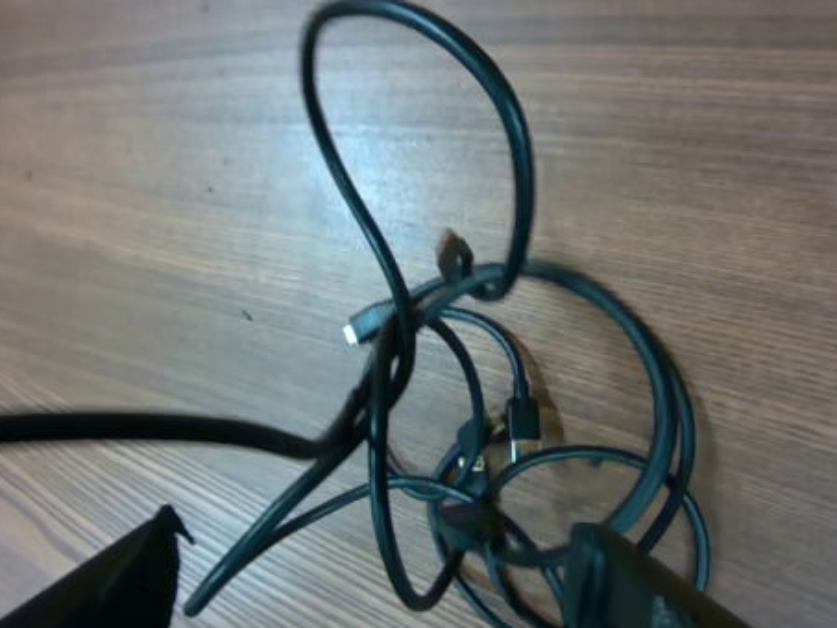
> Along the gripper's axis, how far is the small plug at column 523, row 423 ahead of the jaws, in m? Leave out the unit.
0.170
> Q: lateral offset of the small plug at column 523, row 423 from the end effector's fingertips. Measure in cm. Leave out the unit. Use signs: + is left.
-6.7
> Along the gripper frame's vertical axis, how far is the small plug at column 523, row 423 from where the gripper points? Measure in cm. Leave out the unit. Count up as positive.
-8.8
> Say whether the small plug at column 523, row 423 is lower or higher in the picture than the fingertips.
higher
